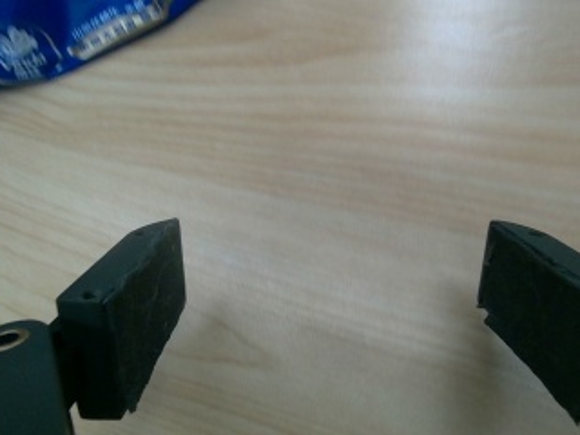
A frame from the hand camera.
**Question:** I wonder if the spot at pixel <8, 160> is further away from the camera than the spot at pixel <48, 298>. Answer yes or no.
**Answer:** Yes.

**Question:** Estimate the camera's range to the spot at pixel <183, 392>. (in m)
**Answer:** Around 0.100 m.

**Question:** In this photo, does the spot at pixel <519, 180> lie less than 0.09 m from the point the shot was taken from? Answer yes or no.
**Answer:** No.

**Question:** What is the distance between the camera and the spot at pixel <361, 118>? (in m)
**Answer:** Around 0.142 m.

